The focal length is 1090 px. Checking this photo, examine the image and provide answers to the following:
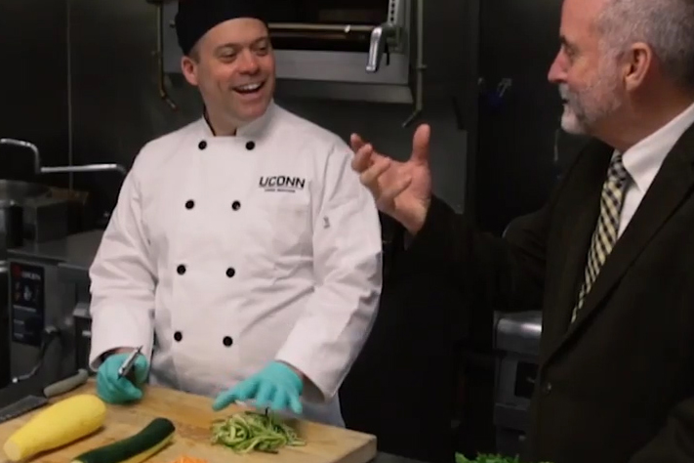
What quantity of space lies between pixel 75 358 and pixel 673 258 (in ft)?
5.96

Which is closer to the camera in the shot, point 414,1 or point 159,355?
point 159,355

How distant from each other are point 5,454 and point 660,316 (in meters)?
0.89

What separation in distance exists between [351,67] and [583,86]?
50.9 inches

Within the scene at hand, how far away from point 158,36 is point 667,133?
1.88 metres

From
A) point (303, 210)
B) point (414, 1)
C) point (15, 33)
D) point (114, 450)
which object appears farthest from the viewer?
point (15, 33)

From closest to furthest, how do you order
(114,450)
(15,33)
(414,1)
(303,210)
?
(114,450) → (303,210) → (414,1) → (15,33)

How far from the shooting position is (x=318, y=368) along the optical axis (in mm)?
1714

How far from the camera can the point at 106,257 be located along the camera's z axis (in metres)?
1.95

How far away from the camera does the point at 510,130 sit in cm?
286

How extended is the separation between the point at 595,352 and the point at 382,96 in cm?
148

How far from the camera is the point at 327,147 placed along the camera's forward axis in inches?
76.7

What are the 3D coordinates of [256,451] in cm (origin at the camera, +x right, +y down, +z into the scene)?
(-12, 30, 148)

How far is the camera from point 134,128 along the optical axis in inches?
136

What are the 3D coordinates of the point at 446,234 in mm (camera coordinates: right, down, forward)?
(148, 5, 1610)

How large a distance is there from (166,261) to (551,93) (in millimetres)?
1276

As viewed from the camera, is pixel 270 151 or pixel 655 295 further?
pixel 270 151

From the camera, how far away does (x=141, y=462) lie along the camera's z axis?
4.72ft

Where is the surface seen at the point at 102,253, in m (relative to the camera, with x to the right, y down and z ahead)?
(-0.44, 0.04, 1.97)

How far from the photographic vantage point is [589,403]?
1481 millimetres

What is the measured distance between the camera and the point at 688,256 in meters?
1.39

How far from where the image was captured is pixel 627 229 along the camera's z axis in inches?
57.2

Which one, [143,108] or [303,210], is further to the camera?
[143,108]
